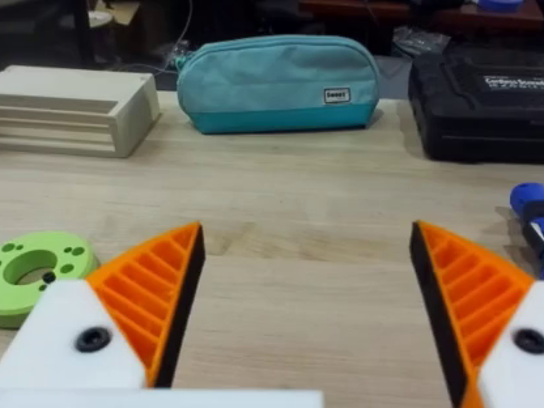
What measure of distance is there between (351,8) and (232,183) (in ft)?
3.38

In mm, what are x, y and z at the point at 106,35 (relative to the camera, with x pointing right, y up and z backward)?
(-970, 992, -2890)

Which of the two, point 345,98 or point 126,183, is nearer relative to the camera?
point 126,183

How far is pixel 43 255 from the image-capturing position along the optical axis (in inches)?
15.56

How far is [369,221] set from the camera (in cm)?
43.8

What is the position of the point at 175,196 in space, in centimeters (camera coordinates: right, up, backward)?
(-9.4, 0.7, -47.7)

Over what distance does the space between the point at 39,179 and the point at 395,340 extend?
38.8 cm

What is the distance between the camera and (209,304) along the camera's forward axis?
368 mm

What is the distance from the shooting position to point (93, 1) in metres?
3.12

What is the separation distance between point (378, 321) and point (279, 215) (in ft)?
0.48

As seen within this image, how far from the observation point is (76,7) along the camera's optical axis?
1199 millimetres

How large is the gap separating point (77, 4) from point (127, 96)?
0.82m

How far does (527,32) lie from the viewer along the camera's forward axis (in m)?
1.24

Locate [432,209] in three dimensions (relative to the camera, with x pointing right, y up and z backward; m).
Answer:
(0.153, -0.006, -0.449)

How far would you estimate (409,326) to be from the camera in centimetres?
34.4

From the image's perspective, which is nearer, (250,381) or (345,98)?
(250,381)

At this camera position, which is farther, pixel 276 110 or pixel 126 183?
pixel 276 110

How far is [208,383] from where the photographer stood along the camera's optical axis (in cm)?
31.5

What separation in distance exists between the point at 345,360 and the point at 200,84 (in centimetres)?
35.7

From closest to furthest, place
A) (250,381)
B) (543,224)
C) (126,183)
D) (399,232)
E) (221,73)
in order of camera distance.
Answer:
(250,381) → (543,224) → (399,232) → (126,183) → (221,73)

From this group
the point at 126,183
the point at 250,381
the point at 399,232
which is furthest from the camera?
the point at 126,183

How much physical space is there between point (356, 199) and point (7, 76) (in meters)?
0.44

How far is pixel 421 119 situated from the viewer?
530 millimetres
